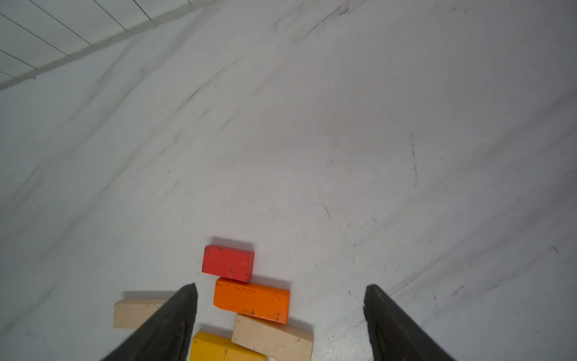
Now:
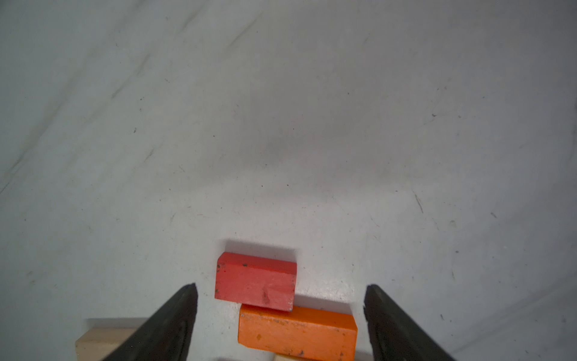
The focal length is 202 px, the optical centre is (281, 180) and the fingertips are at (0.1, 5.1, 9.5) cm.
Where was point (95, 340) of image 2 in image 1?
[127, 302]
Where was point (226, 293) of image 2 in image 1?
[208, 269]
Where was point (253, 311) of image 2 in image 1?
[224, 282]
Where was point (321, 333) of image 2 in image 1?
[265, 297]
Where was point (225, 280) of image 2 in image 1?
[208, 261]
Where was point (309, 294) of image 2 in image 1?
[262, 274]
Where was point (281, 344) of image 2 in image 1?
[240, 306]
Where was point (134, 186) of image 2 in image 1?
[164, 203]
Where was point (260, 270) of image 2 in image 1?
[231, 256]
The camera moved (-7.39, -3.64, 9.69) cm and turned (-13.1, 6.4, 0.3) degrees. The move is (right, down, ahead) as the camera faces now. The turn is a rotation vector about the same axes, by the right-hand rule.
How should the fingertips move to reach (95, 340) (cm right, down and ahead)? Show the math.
Same point in image 1: (127, 302)
Lens distortion: small
Corrected for the turn = (127, 302) rotated by (13.1, -6.4, -0.3) degrees = (108, 254)
Shift in y = 254 − 340 = -86 px
Pixels from centre = 254 − 180 = 74 px
Depth = (focal length × move down − pixels from centre × move ahead) / shift = (202 × (-3.64) − 74 × 9.69) / (-86) = (-735.28 − 717.06) / (-86) = -1452.34 / (-86) = 16.9 cm
Right of the camera ≈ -15.6 cm
Down from the camera ≈ 12.5 cm
From the fingertips = (right, down, depth) − fingertips = (-15.6, 12.5, 16.9) − (0.1, 5.1, 9.5) = (-15.7, 7.4, 7.4) cm
Between the fingers? no
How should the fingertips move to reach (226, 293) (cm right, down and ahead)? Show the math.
Same point in image 1: (208, 269)
Lens distortion: small
Corrected for the turn = (208, 269) rotated by (13.1, -6.4, -0.3) degrees = (188, 221)
Shift in y = 221 − 293 = -72 px
Pixels from centre = 221 − 180 = 41 px
Depth = (focal length × move down − pixels from centre × move ahead) / shift = (202 × (-3.64) − 41 × 9.69) / (-72) = (-735.28 − 397.29) / (-72) = -1132.57 / (-72) = 15.7 cm
Right of the camera ≈ -4.3 cm
Down from the camera ≈ 8.2 cm
From the fingertips = (right, down, depth) − fingertips = (-4.3, 8.2, 15.7) − (0.1, 5.1, 9.5) = (-4.4, 3.1, 6.2) cm
Between the fingers? no
